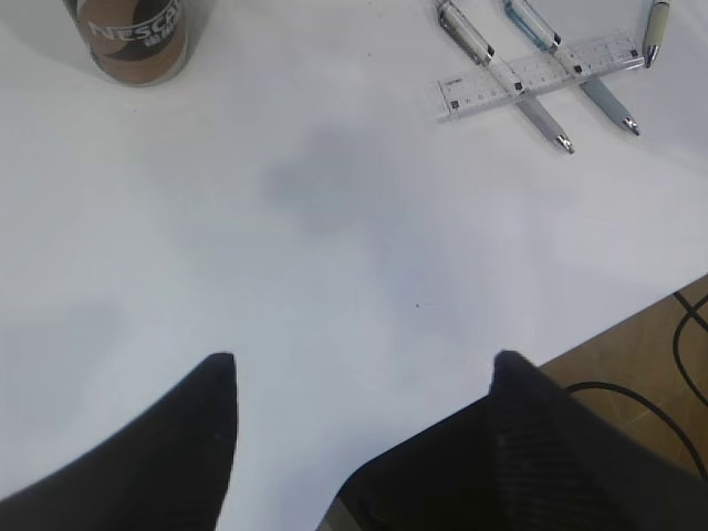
How far from the tips of my gripper is the bottle? Use a full sentence.

The distance from the fingertips to the bottle is 9.5 in.

How far from the tips of my gripper is the ruler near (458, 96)? Use a full sentence.

The distance from the fingertips to the ruler is 11.6 in.

